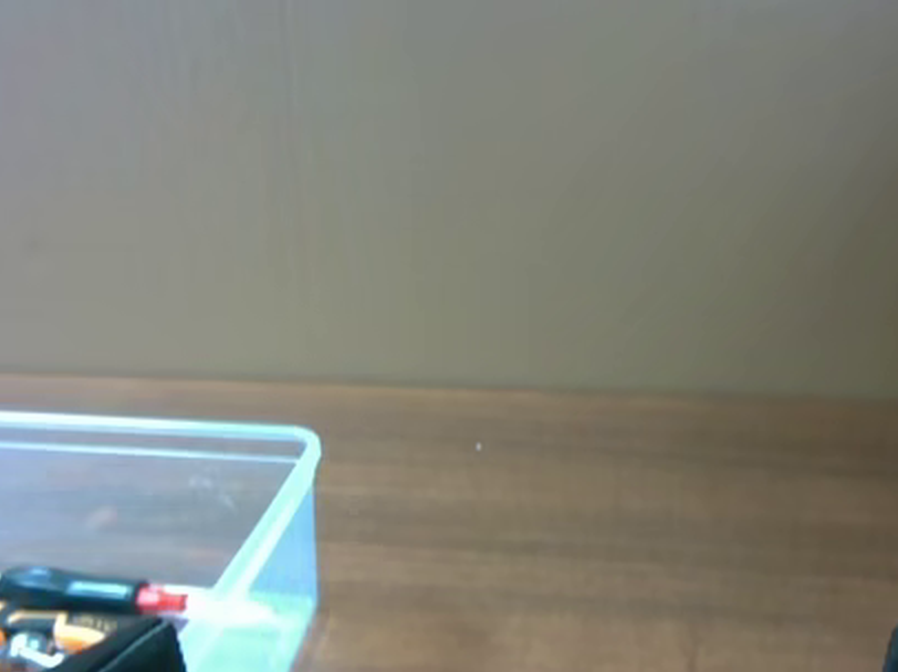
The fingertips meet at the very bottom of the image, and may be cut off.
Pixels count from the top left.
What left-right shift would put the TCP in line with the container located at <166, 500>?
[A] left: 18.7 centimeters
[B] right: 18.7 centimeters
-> [A]
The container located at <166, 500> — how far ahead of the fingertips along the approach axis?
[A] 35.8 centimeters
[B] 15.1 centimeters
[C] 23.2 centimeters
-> [C]
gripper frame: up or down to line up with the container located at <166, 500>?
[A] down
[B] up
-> [A]
